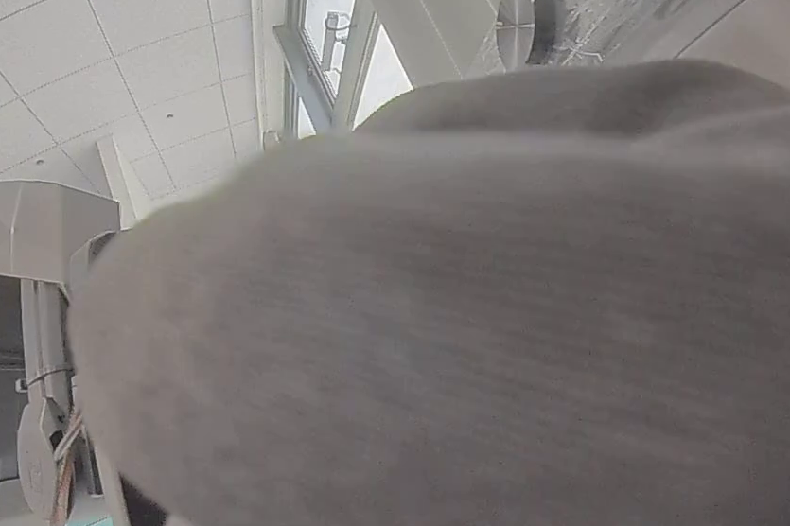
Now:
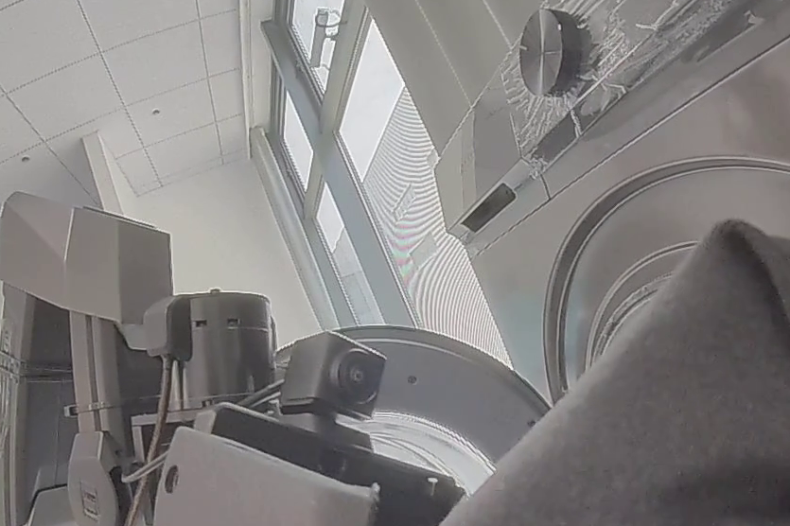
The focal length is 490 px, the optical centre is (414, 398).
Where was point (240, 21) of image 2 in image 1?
[253, 25]
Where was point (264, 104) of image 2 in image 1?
[277, 109]
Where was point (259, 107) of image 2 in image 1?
[273, 112]
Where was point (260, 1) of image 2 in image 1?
[272, 6]
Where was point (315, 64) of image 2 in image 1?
[326, 68]
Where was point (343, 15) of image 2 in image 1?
[353, 18]
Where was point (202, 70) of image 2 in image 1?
[215, 74]
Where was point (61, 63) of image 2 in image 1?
[75, 67]
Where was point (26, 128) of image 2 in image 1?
[40, 131]
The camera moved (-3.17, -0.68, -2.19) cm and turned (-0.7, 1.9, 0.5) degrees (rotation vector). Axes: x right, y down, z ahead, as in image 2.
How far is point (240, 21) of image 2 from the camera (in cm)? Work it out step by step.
Same point in image 1: (253, 25)
Lens distortion: too large to triangulate
Depth by eye ≈ 241.9 cm
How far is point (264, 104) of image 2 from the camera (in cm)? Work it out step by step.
Same point in image 1: (277, 109)
Lens distortion: too large to triangulate
Depth by eye ≈ 336.2 cm
